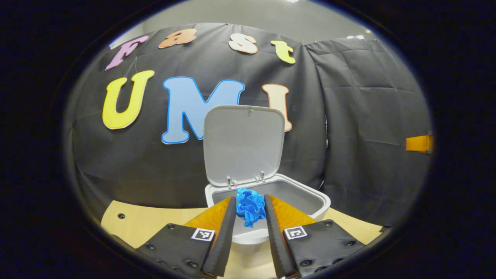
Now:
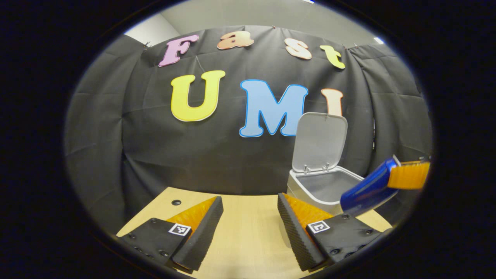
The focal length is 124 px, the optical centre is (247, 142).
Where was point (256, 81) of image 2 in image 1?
[181, 78]
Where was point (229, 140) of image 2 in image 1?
[153, 148]
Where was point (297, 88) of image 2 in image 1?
[231, 84]
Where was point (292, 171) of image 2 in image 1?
[210, 186]
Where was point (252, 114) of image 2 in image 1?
[175, 116]
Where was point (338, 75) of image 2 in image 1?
[286, 70]
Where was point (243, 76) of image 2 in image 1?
[172, 74]
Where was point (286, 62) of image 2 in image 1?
[224, 57]
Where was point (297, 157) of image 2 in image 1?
[214, 167]
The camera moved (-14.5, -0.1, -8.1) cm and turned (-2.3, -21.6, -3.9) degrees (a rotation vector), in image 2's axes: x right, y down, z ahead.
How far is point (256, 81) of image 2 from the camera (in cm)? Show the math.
Match in image 1: (181, 78)
Lens distortion: too large to triangulate
Estimated depth ≈ 63.7 cm
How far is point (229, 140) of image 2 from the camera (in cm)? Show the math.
Match in image 1: (153, 148)
Lens distortion: too large to triangulate
Estimated depth ≈ 66.1 cm
